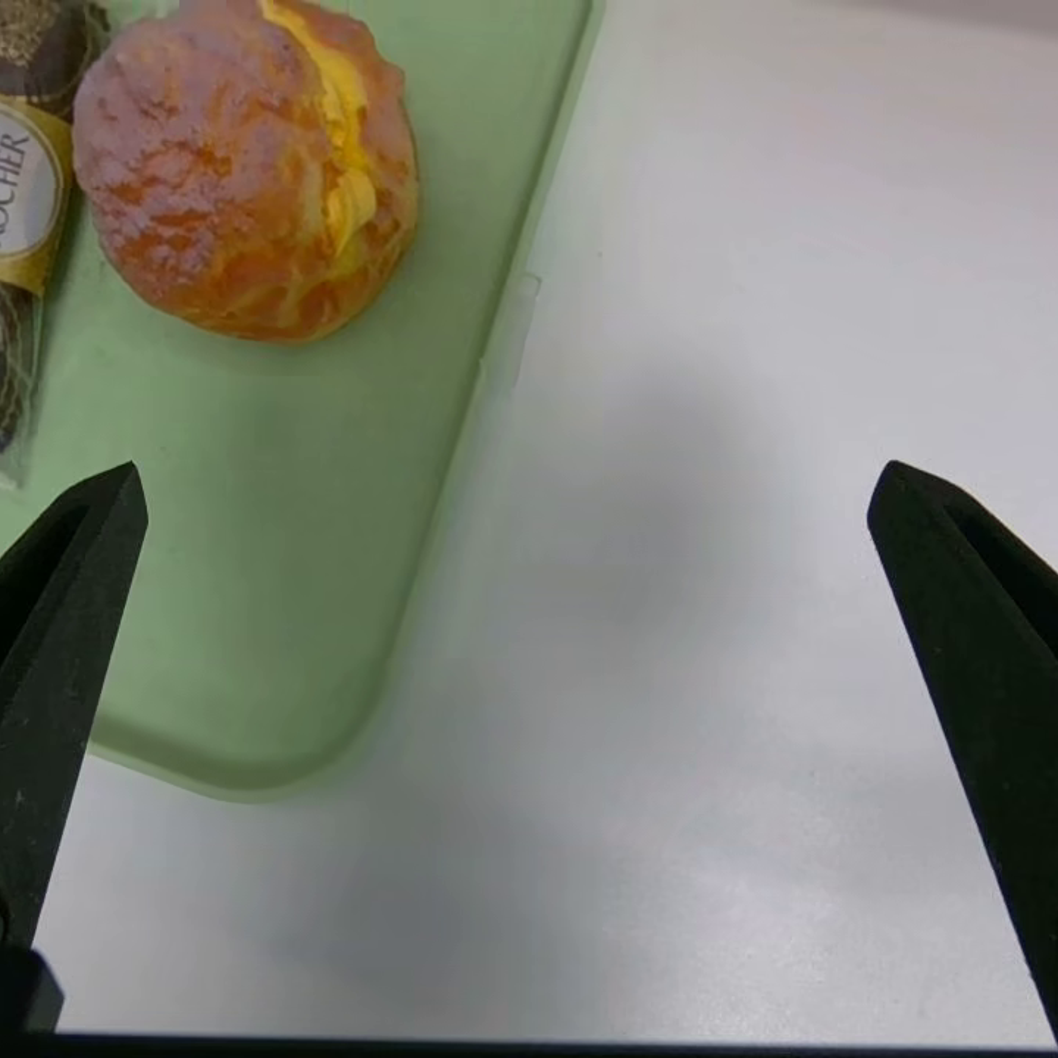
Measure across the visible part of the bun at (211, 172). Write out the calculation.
True size ~ 7.3 cm
Edge pixels: (77, 172), (419, 172)
Size in the image = 419 - 77 = 342 px
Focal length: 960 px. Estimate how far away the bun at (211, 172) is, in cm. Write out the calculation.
Distance = focal length * true size / size in the image = 960 * 7.3 / 342 = 20.5 cm
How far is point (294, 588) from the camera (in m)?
0.23
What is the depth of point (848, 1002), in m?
0.20
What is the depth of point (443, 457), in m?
0.23
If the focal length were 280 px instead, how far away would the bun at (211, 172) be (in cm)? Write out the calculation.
Distance = focal length * true size / size in the image = 280 * 7.3 / 342 = 6.0 cm
